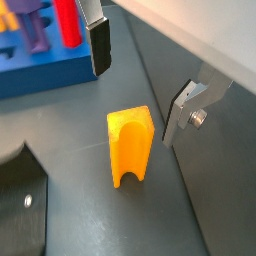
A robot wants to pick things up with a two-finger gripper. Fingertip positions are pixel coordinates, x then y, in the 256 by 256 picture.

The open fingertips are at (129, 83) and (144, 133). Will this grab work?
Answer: No

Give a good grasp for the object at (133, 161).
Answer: [[101, 130], [160, 150]]

